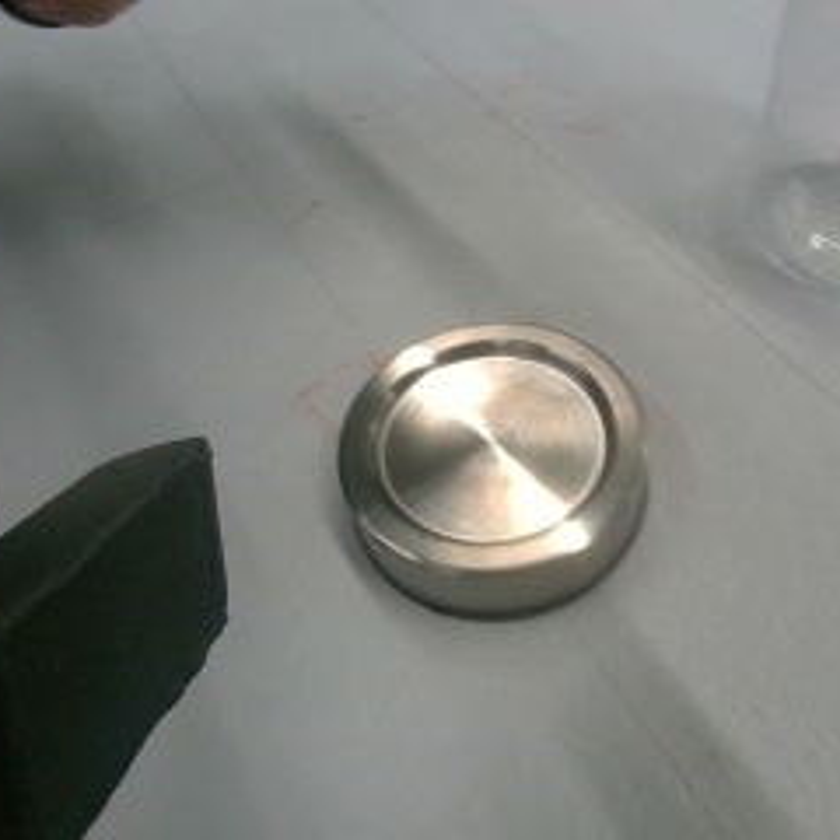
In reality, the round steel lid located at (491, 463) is 68 mm wide.
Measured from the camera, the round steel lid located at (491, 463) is 172 mm away.
